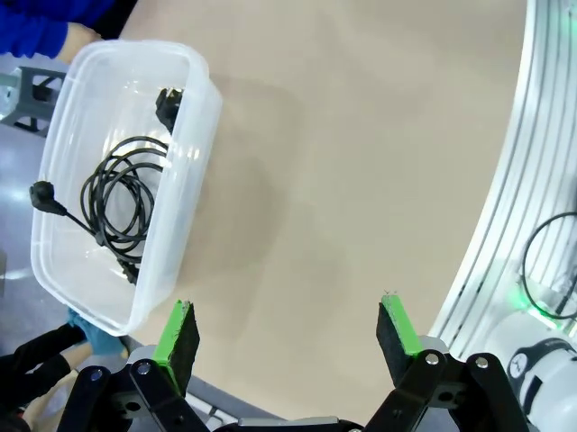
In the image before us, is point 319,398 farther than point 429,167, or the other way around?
point 319,398

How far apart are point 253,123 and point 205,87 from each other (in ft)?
0.31

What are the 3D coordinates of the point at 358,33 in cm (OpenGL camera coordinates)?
(9.1, 24.1, -36.2)

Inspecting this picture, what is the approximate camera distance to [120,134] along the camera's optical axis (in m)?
0.43

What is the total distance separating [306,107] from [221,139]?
0.385 ft

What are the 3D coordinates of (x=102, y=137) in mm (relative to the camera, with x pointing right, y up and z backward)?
(-272, 125, -419)

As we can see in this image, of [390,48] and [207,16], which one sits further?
[207,16]

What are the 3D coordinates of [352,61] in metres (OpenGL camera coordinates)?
(0.082, 0.200, -0.367)

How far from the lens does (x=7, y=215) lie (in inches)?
68.47

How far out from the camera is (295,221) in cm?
39.4

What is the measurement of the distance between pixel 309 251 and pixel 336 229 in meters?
0.04

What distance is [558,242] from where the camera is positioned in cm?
44.3

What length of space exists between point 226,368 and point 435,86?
465 millimetres

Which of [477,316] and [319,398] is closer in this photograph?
[319,398]

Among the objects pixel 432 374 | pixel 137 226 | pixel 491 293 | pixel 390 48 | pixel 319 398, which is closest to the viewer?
pixel 432 374

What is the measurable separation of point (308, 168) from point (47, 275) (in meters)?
0.38

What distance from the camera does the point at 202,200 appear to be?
42.0cm

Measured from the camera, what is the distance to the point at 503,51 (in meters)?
0.32

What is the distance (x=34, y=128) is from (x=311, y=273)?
1936mm

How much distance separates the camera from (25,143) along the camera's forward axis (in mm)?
1658

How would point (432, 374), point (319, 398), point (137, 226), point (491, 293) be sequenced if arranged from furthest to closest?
1. point (491, 293)
2. point (137, 226)
3. point (319, 398)
4. point (432, 374)

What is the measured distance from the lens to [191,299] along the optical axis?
432 millimetres

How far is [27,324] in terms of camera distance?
1764 mm
